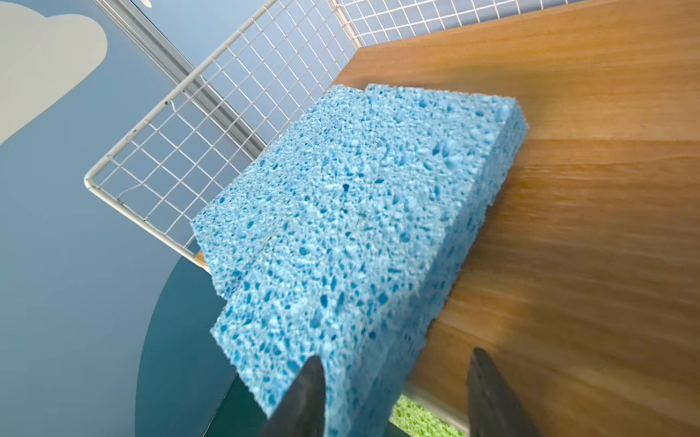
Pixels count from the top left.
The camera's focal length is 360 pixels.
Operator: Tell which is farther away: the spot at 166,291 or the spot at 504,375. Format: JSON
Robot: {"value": "spot at 166,291"}
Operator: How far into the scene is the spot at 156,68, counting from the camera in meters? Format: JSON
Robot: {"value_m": 0.663}
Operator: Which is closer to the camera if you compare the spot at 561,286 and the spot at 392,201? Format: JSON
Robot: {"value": "spot at 561,286"}
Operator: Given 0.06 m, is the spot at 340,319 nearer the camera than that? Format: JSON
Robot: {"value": false}
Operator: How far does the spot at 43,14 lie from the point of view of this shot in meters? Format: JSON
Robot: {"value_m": 0.556}
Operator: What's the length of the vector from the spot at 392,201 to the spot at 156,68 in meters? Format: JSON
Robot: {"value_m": 0.685}
